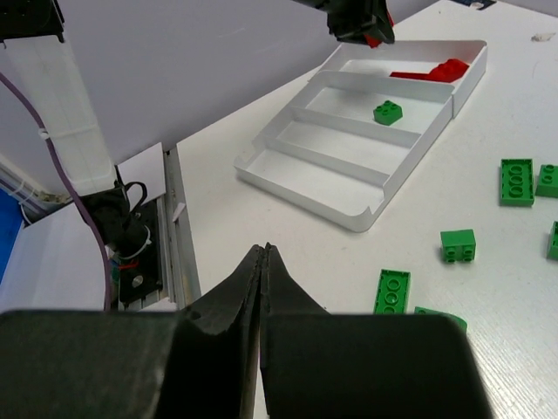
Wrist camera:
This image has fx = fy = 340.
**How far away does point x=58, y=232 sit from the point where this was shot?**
About 71.3 centimeters

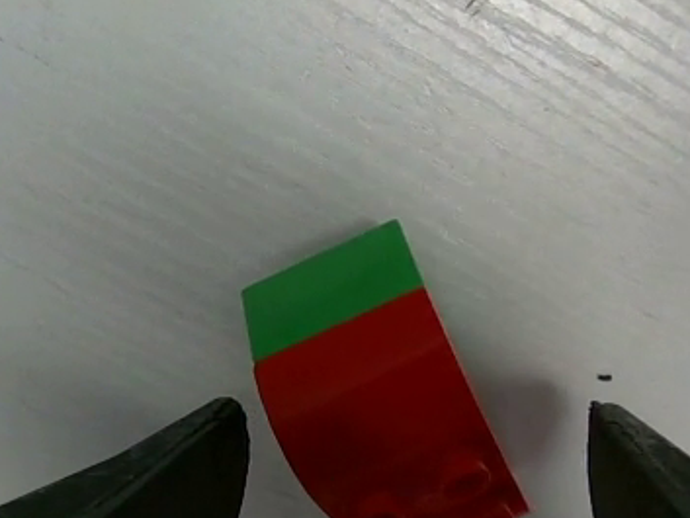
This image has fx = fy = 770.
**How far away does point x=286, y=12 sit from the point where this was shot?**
About 15.0 centimeters

